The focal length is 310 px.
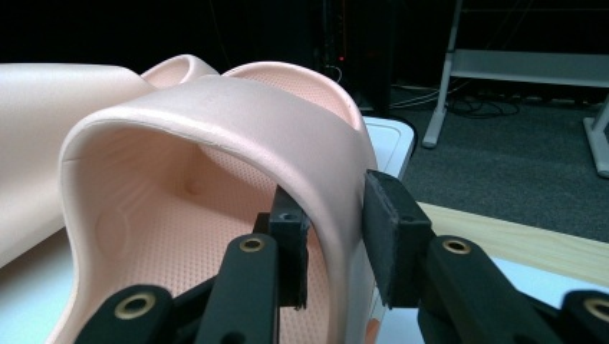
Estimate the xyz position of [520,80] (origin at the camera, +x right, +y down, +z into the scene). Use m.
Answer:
(1.120, -0.472, 1.602)

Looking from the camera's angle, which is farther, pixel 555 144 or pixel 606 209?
pixel 555 144

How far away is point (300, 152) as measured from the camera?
0.289 ft

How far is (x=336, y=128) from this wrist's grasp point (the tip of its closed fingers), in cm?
3.4

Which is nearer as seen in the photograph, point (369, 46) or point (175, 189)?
point (175, 189)

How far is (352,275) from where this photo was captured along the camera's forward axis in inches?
3.44

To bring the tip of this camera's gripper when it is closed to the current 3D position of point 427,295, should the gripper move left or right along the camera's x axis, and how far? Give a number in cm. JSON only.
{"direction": "right", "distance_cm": 1.8}

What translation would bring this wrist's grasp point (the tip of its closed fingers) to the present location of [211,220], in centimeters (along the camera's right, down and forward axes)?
(-6.2, 2.2, 6.9)

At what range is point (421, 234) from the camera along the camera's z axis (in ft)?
0.236

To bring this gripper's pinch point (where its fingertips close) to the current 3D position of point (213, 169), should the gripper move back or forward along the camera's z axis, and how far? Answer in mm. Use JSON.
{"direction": "forward", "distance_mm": 75}

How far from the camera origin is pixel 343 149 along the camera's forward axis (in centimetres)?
12.4

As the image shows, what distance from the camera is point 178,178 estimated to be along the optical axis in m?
0.179

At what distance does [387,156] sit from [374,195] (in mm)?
134

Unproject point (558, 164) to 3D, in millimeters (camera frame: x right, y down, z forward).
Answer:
(1185, -36, 1446)

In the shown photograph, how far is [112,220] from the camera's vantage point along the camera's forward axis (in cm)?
14.0

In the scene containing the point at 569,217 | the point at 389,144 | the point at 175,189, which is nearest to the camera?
the point at 175,189

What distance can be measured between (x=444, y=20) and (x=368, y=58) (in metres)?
0.594

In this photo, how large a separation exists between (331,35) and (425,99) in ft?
2.436

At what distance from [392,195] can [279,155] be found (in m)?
0.033

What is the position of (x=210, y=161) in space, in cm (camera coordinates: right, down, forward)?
(-5.6, -0.6, 18.8)

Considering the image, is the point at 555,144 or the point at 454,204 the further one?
the point at 555,144

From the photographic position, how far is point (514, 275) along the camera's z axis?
1.047 feet

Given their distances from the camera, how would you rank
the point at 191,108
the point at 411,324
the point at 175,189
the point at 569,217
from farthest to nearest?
1. the point at 569,217
2. the point at 411,324
3. the point at 175,189
4. the point at 191,108

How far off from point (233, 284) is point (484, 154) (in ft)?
5.772

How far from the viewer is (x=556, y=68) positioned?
4.928 feet

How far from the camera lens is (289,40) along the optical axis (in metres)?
1.471

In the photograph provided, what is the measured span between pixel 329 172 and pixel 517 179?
1.612m
